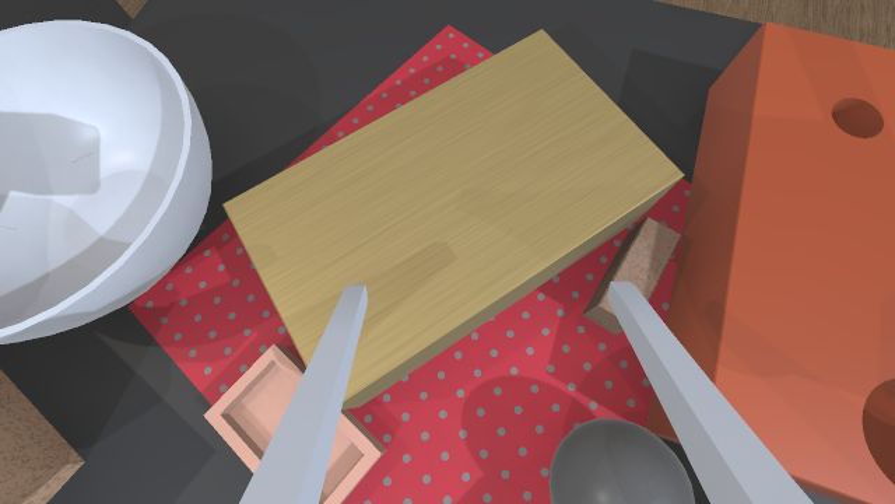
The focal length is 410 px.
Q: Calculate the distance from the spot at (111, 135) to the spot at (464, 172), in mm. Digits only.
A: 215
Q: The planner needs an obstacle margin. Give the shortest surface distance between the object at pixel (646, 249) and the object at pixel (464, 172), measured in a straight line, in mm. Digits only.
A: 3
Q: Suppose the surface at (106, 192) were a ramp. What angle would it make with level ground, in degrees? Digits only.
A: 0
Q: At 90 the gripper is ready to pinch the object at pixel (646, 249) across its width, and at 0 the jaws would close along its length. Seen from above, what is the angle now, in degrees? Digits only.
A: 56
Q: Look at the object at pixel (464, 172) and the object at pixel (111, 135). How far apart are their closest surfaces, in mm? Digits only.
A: 13
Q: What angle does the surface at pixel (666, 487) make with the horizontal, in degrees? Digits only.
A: 23
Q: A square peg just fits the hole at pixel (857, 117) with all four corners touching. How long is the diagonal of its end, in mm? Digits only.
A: 22
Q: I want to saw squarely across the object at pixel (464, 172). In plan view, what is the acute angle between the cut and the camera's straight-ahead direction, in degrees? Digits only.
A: 33
